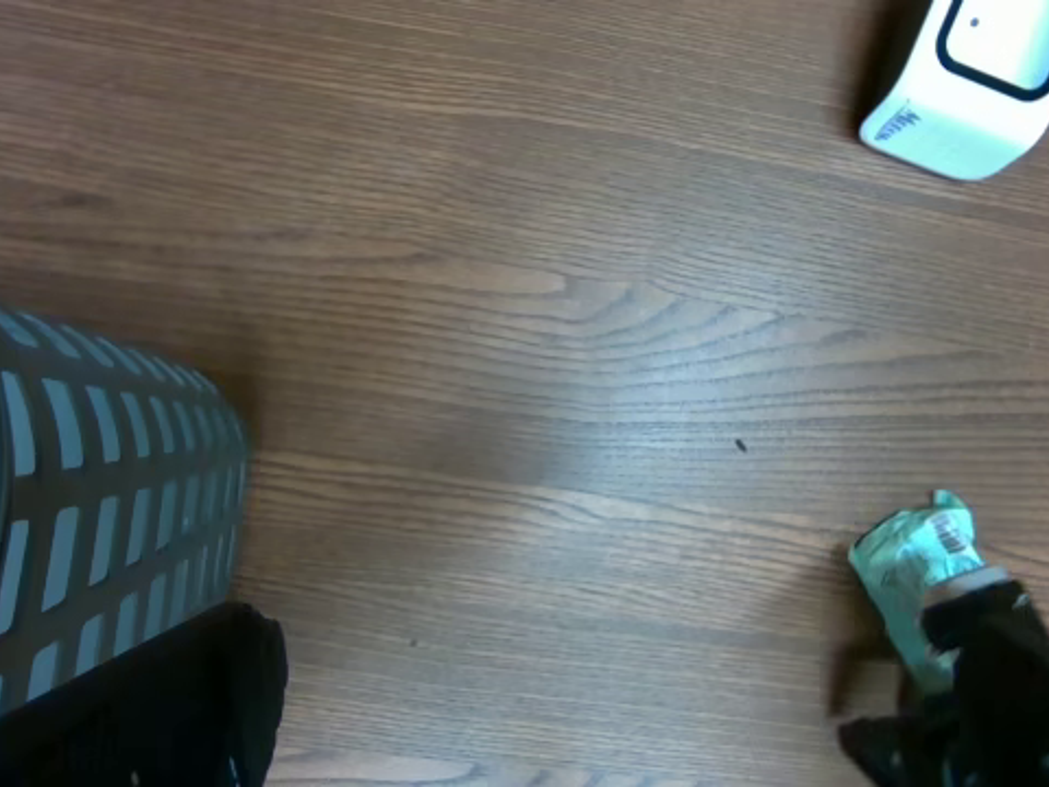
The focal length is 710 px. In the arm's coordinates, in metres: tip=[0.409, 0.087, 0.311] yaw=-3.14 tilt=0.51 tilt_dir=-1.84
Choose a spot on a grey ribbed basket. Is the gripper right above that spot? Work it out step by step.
Grey ribbed basket: at (112, 534)
Where the gripper would land: (529, 470)
Gap right in the image ~ -0.132 m
Gap up in the image ~ -0.007 m
Image right, in the arm's axes = (cos(yaw), sin(yaw)) = (cos(-3.14), sin(-3.14)) = (-1.000, -0.002)
Image up, in the arm's axes = (-sin(yaw), cos(yaw)) = (0.002, -1.000)
Move = gap right * image right + gap up * image up = -0.132 * (-1.000, -0.002) + (-0.007) * (0.002, -1.000) = (0.132, 0.007) m
New position = tip + move = (0.409, 0.087) + (0.132, 0.007) = (0.541, 0.094) m
Distance to move = sqrt(0.132**2 + 0.007**2) = 0.132 m
Lined up (within 0.02 m)? 0.132 >= 0.02, so no
